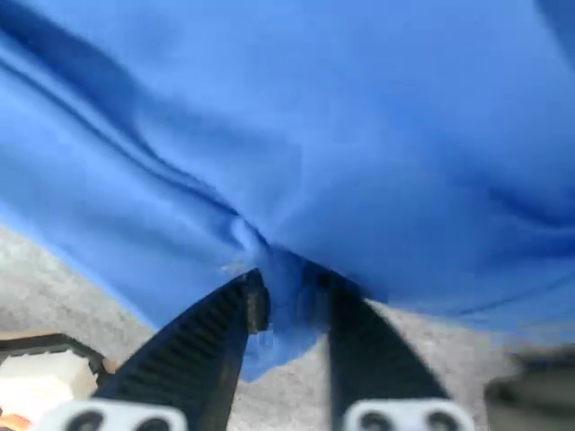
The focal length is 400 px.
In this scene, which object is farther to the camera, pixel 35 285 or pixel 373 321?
pixel 35 285

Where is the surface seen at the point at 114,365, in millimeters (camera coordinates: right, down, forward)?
(-87, 72, 195)

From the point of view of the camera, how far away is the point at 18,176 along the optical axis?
12.0cm

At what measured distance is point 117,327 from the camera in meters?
0.165

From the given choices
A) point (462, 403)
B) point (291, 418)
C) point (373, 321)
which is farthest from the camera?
point (291, 418)

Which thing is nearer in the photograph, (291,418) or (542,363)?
(542,363)

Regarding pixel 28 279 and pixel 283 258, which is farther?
pixel 28 279

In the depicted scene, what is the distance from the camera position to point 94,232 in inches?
5.03

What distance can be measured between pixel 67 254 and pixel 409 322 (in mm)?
114

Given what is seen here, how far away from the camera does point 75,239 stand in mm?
131

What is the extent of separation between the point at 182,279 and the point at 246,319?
27 millimetres

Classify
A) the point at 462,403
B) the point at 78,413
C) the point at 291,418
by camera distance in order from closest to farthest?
the point at 78,413 < the point at 462,403 < the point at 291,418

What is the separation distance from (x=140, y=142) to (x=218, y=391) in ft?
0.218

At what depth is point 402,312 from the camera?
0.121 m

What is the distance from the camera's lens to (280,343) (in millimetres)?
134

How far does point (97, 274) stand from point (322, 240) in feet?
0.267

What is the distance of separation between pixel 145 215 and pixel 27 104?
0.041m

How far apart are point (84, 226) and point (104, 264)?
15 mm

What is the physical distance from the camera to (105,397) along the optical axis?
0.077m

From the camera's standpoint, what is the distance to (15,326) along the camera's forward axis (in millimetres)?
185

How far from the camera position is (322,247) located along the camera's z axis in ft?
0.364

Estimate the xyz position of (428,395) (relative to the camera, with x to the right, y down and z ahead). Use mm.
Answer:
(26, 36, 81)

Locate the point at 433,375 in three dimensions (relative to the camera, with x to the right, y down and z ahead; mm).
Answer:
(29, 34, 87)
